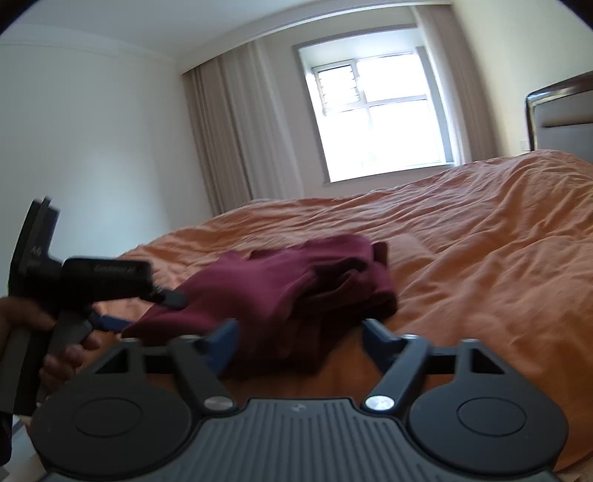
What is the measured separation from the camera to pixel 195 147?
9.451 feet

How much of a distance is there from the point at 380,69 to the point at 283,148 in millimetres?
1555

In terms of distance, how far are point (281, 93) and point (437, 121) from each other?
1764mm

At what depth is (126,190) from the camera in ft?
6.323

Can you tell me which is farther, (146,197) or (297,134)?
(297,134)

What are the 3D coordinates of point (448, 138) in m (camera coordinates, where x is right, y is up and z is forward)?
(1.653, 1.346, 2.556)

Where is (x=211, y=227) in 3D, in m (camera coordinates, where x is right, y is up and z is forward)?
(-0.290, 0.099, 0.857)

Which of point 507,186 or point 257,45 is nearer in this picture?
point 507,186

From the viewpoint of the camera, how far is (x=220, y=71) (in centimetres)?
257.5

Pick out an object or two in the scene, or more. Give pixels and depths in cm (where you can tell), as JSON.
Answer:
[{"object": "bright window", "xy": [378, 122]}, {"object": "garment", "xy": [297, 282]}, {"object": "wrinkled orange cover", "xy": [482, 241], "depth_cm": 31.8}]

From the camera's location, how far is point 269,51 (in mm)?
2447

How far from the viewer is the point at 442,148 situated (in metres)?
2.615

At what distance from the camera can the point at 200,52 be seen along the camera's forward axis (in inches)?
94.11

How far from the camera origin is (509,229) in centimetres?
33.7

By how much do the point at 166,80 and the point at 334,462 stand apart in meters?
3.431

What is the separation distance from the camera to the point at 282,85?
2.584 meters

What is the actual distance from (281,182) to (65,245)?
7.153ft

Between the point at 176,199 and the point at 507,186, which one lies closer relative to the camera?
the point at 507,186
